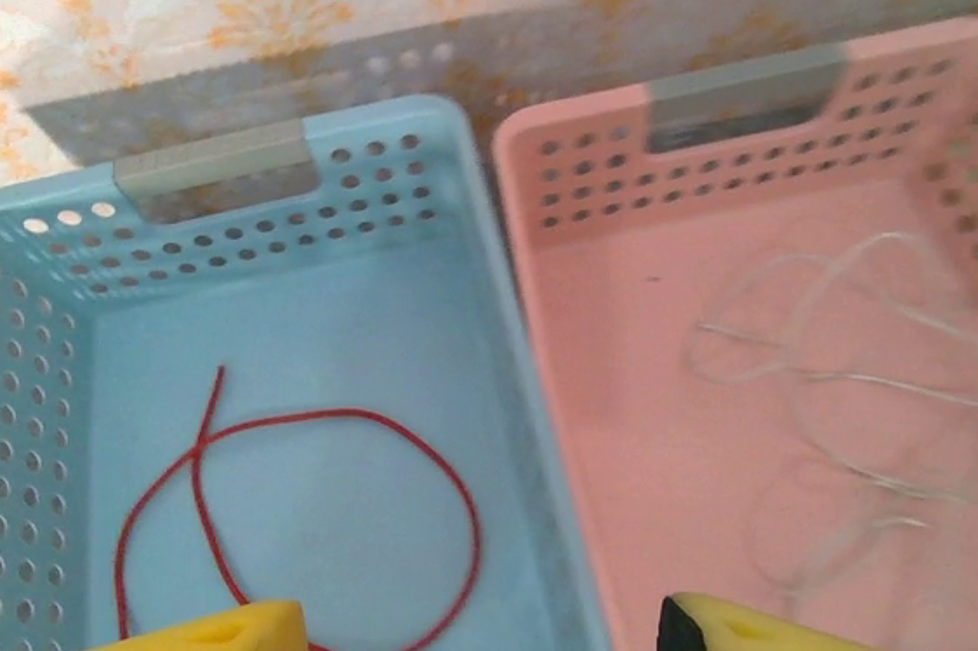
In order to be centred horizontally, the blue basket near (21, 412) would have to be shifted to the right.
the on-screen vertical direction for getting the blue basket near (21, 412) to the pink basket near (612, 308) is up
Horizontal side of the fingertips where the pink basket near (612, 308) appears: right
